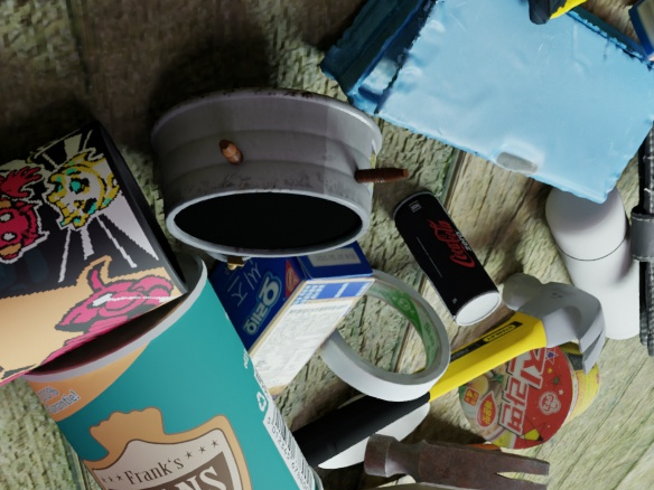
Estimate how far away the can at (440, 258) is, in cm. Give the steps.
Edges: (406, 197), (485, 319)
Physical size across the line of sight ≈ 8.6 cm
Size in the image = √((485 − 406)² + (319 − 197)²) = 145 px
Focal length ≈ 1030 px
Depth = focal length × physical size / size in the image = 1030 × 8.6 / 145 = 61.1 cm
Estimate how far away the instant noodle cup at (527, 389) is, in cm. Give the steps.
Edges: (472, 431), (597, 366)
Physical size across the line of sight ≈ 11.9 cm
Size in the image = √((597 − 472)² + (431 − 366)²) = 141 px
Depth = focal length × physical size / size in the image = 1030 × 11.9 / 141 = 86.9 cm
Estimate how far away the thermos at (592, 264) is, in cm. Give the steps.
Edges: (572, 194), (617, 340)
Physical size across the line of sight ≈ 11.3 cm
Size in the image = √((617 − 572)² + (340 − 194)²) = 153 px
Depth = focal length × physical size / size in the image = 1030 × 11.3 / 153 = 76.1 cm
